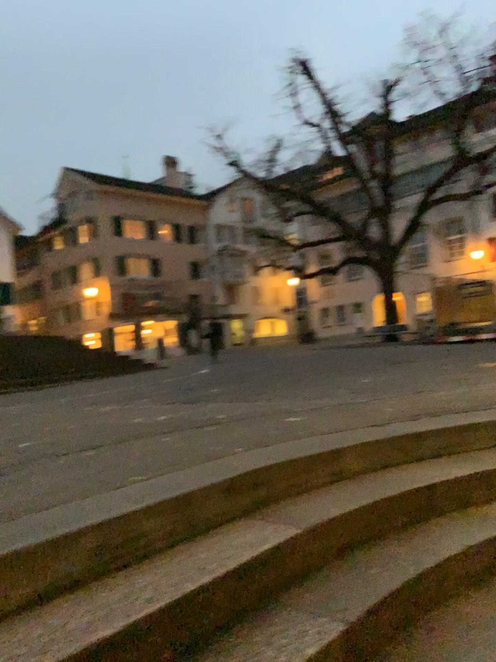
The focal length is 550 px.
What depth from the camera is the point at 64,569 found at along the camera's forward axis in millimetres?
1567

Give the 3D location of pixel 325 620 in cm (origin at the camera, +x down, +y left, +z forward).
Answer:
(89, -24, 166)

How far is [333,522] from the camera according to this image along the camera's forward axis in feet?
6.90

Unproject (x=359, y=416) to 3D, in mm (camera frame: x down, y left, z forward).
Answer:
(616, -747, 3674)

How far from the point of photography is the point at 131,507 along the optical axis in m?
1.80

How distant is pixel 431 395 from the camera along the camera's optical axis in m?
4.36

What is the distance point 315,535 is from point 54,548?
94 cm

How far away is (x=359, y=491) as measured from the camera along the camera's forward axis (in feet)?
8.00

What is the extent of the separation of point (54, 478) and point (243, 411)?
2.34 metres

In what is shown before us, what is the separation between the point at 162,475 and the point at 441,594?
111 cm

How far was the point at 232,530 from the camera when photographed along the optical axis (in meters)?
2.02

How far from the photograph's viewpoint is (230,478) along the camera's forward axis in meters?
2.13

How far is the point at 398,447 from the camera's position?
2861 mm

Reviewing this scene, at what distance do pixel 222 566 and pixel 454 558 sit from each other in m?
0.92

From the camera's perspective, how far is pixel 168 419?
4.50 metres

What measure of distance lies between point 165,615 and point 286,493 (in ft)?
3.21

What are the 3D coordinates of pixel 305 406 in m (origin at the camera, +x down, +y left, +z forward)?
(0.68, -0.48, 4.58)
